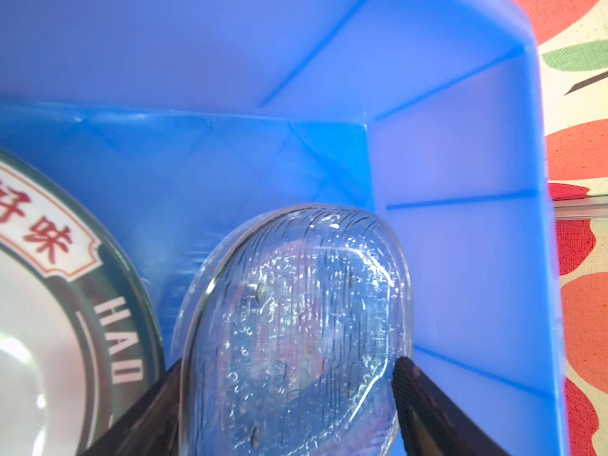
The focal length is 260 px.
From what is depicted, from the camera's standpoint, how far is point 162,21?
0.214 feet

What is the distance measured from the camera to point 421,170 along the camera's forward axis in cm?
16.4

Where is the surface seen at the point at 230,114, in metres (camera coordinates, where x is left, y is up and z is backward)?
(0.038, 0.054, -0.128)

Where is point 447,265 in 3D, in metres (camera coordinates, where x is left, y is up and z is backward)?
(-0.088, -0.021, -0.160)

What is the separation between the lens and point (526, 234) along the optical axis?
12.9cm

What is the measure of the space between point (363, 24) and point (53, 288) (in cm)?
13.2

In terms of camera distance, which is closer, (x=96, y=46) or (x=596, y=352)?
(x=96, y=46)

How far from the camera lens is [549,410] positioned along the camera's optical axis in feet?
0.436

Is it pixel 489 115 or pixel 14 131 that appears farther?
pixel 489 115

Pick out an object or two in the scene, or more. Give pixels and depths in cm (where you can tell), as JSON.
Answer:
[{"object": "green-rimmed plate", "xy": [14, 315], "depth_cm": 8.0}, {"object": "clear glass plate", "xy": [310, 295]}]

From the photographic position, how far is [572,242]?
1.638 feet

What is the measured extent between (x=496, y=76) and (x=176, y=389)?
18.4 cm

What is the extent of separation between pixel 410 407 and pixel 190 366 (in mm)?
74

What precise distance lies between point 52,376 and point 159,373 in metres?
0.033

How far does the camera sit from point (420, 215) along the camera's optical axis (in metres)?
0.169

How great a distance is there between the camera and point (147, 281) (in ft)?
0.351

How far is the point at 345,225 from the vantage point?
0.127m
